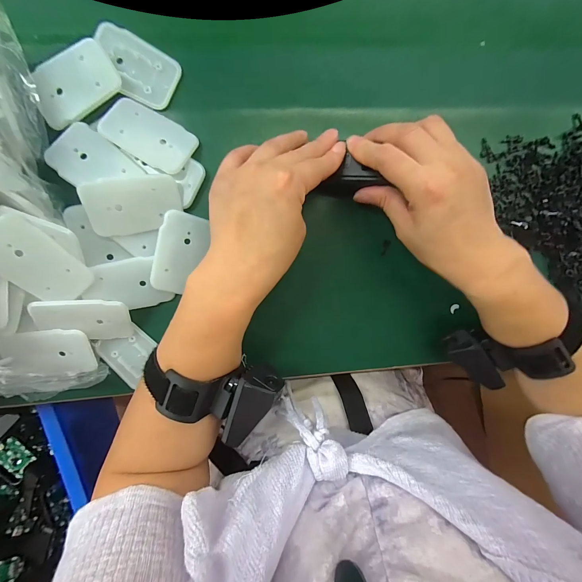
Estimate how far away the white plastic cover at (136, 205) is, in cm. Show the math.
Endpoints: (86, 212), (181, 196)
Actual size ≈ 7.8 cm
Size in pixels = √((181 − 86)² + (212 − 196)²) = 96 px
Focal length ≈ 290 px
Depth = focal length × actual size / size in pixels = 290 × 7.8 / 96 = 23.6 cm
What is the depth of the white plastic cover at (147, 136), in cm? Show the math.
Endpoints: (107, 111), (188, 161)
Actual size ≈ 7.6 cm
Size in pixels = √((188 − 107)² + (161 − 111)²) = 95 px
Depth = focal length × actual size / size in pixels = 290 × 7.6 / 95 = 23.2 cm
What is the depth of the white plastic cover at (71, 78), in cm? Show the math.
Endpoints: (39, 108), (113, 64)
Actual size ≈ 6.6 cm
Size in pixels = √((113 − 39)² + (108 − 64)²) = 86 px
Depth = focal length × actual size / size in pixels = 290 × 6.6 / 86 = 22.3 cm
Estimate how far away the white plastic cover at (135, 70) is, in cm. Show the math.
Endpoints: (93, 37), (176, 88)
Actual size ≈ 7.8 cm
Size in pixels = √((176 − 93)² + (88 − 37)²) = 97 px
Depth = focal length × actual size / size in pixels = 290 × 7.8 / 97 = 23.3 cm
